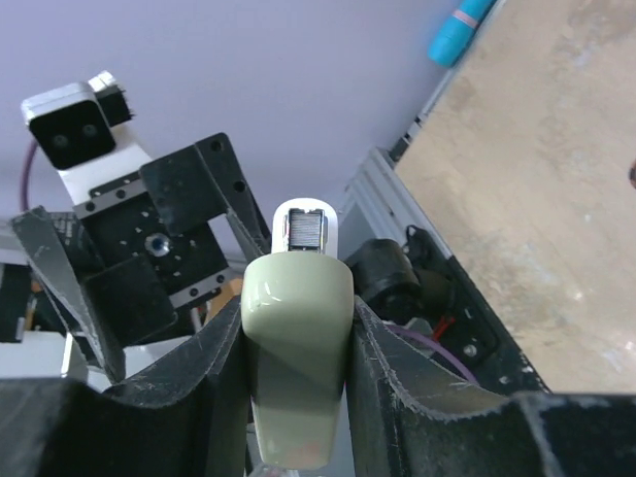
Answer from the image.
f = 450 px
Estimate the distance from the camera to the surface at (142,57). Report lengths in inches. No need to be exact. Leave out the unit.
22
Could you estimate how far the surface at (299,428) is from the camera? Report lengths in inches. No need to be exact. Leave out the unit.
6
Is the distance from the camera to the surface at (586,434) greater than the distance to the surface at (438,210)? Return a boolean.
false
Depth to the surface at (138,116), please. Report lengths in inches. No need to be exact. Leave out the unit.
24
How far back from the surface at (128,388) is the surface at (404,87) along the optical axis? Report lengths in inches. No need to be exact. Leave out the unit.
25
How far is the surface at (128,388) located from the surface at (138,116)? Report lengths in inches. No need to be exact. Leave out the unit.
24
